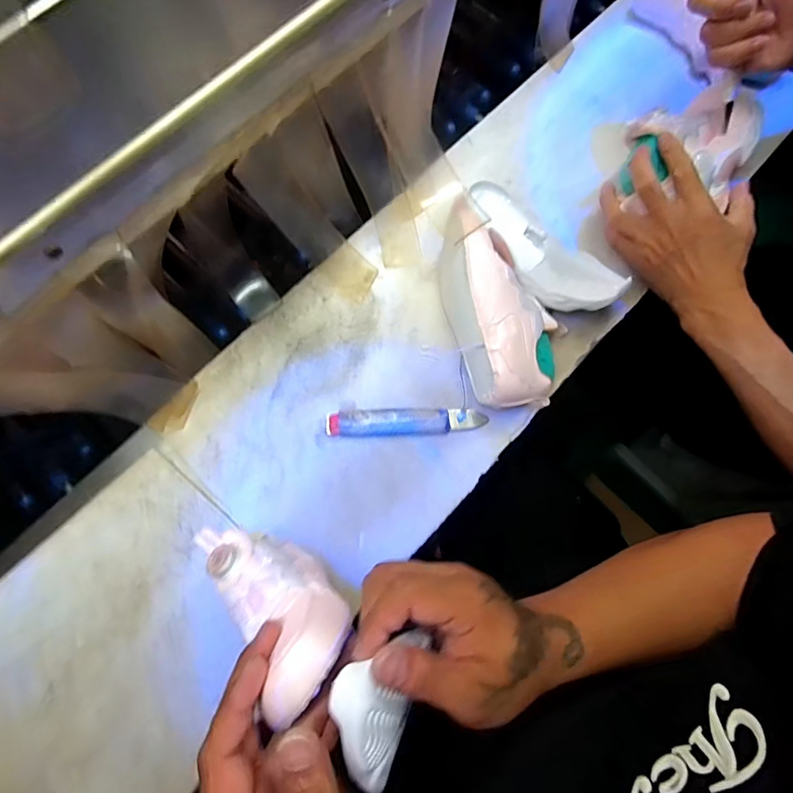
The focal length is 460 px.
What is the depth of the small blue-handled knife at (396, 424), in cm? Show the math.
Opposite edges: (325, 425), (488, 419)
Real span across the view ≈ 17.2 cm
Apparent span = √((488 - 325)² + (425 - 419)²) = 163 px
Depth = focal length · real span / apparent span = 460 · 17.2 / 163 = 48.5 cm
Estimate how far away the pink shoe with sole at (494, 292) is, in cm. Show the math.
Opposite edges: (462, 192), (539, 403)
Real span across the view ≈ 23.7 cm
Apparent span = √((539 - 462)² + (403 - 192)²) = 225 px
Depth = focal length · real span / apparent span = 460 · 23.7 / 225 = 48.5 cm
